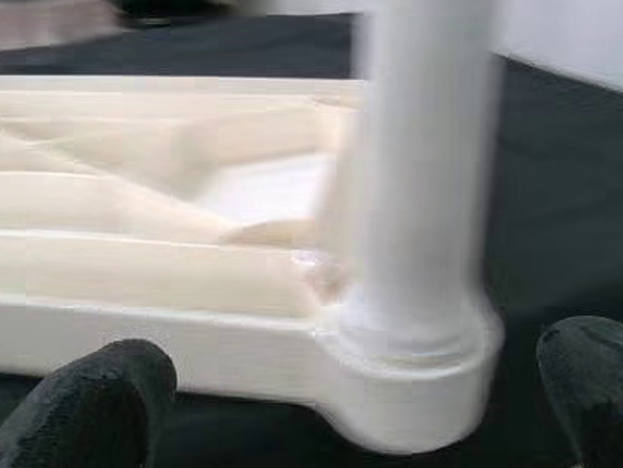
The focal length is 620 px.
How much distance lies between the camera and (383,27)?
7.26 inches

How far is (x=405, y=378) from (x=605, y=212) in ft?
0.81

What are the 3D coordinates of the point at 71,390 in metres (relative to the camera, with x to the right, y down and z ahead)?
(-0.030, 0.019, 0.077)

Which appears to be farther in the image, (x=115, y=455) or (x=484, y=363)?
(x=484, y=363)

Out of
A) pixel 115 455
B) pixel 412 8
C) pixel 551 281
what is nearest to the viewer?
pixel 115 455

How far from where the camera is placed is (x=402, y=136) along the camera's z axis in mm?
190

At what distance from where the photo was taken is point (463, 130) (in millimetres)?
190

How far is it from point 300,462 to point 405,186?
0.362ft

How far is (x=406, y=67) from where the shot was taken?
0.18 metres

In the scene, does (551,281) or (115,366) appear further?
(551,281)

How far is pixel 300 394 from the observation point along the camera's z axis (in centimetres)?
22.5

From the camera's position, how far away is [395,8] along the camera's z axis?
18.0 centimetres

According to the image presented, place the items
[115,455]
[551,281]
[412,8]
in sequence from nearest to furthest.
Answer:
[115,455] < [412,8] < [551,281]

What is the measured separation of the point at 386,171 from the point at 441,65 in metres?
0.04

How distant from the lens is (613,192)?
41.6 cm

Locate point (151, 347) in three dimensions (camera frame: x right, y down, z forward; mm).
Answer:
(-25, 18, 100)

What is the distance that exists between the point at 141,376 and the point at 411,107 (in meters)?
0.13

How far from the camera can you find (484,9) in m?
0.18

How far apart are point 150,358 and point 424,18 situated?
0.13 m

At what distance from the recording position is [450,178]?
194mm

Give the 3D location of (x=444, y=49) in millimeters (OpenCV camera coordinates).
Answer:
(38, -52, 180)

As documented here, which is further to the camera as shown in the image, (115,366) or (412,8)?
(412,8)

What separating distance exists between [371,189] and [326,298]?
0.06 metres
